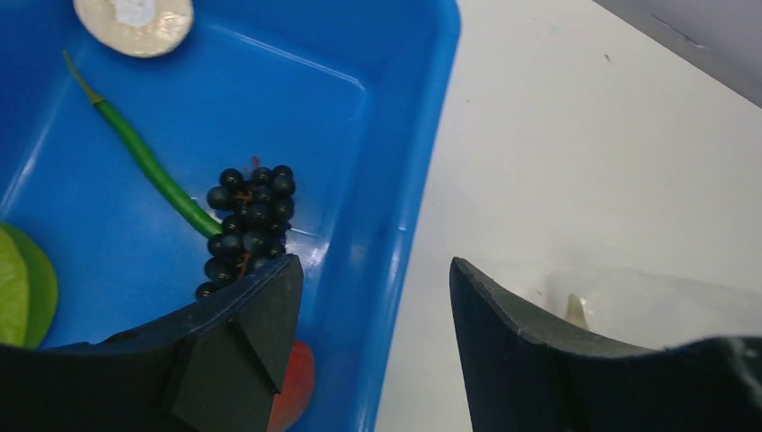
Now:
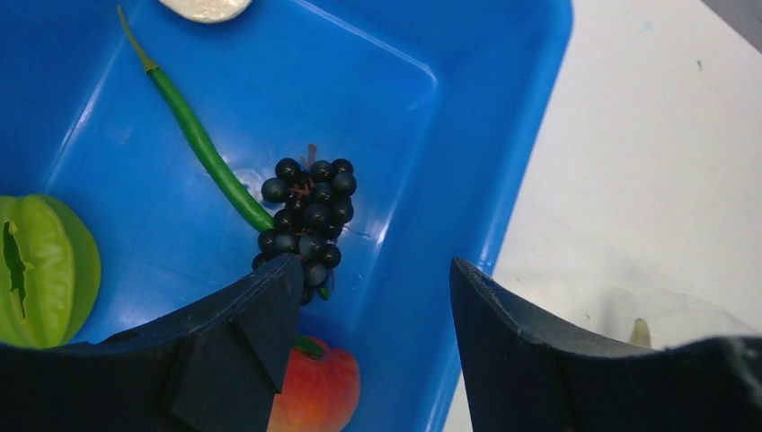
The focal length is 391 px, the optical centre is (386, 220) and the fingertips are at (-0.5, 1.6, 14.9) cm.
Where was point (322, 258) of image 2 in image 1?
[266, 253]
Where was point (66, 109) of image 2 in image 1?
[15, 151]
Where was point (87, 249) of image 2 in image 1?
[42, 270]
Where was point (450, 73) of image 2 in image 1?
[375, 83]
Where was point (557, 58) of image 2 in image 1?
[449, 54]
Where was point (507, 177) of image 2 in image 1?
[416, 159]
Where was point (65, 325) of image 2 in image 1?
[21, 339]
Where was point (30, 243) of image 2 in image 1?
out of view
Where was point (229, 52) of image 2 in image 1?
[170, 82]
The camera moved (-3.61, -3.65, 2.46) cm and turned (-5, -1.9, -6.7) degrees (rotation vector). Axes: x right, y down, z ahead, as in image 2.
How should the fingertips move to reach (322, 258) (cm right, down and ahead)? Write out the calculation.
Same point in image 1: (266, 253)
Lens distortion: small
Corrected for the turn = (266, 253) rotated by (5, 1.9, 6.7) degrees = (279, 205)
Shift in y = 205 − 258 = -53 px
Pixels from centre = 205 − 220 = -15 px
Depth = (focal length × move down − pixels from centre × move ahead) / shift = (391 × (-3.65) − (-15) × 2.46) / (-53) = (-1427.15 − (-36.9)) / (-53) = -1390.25 / (-53) = 26.2 cm
Right of the camera = (x − centre x) × depth / focal length = (322 − 386) × 26.2 / 391 = -4.3 cm
Down from the camera = (y − centre y) × depth / focal length = (258 − 220) × 26.2 / 391 = 2.5 cm
From the fingertips = (right, down, depth) − fingertips = (-4.3, 2.5, 26.2) − (-0.5, 1.6, 14.9) = (-3.8, 0.9, 11.3) cm
Is that point where the fingertips would close? no
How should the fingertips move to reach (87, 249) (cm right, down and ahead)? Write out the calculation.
Same point in image 1: (42, 270)
Lens distortion: small
Corrected for the turn = (42, 270) rotated by (5, 1.9, 6.7) degrees = (64, 196)
Shift in y = 196 − 249 = -53 px
Pixels from centre = 196 − 220 = -24 px
Depth = (focal length × move down − pixels from centre × move ahead) / shift = (391 × (-3.65) − (-24) × 2.46) / (-53) = (-1427.15 − (-59.04)) / (-53) = -1368.11 / (-53) = 25.8 cm
Right of the camera ≈ -20.0 cm
Down from the camera ≈ 1.9 cm
From the fingertips = (right, down, depth) − fingertips = (-20.0, 1.9, 25.8) − (-0.5, 1.6, 14.9) = (-19.5, 0.3, 10.9) cm
Is that point where the fingertips would close? no
